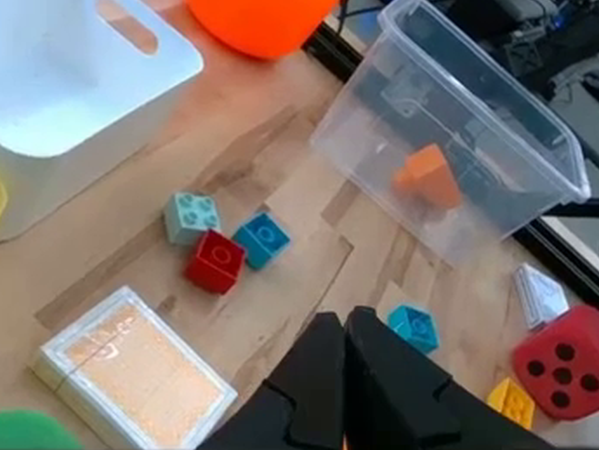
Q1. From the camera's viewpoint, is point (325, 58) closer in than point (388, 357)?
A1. nope

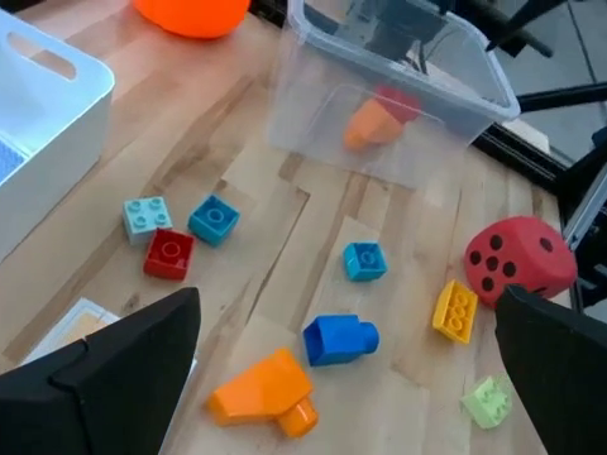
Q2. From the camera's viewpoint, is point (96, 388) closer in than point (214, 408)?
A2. yep

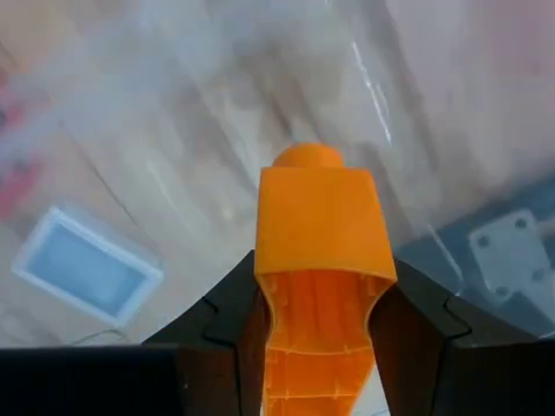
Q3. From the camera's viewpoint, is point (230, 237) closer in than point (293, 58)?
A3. nope

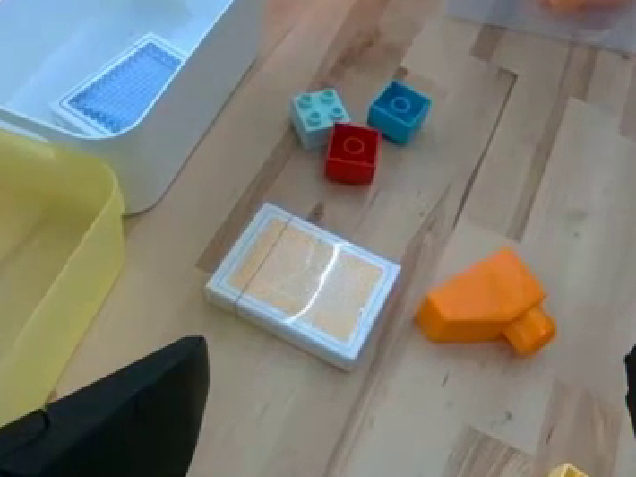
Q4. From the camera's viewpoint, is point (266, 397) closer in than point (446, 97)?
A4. yep

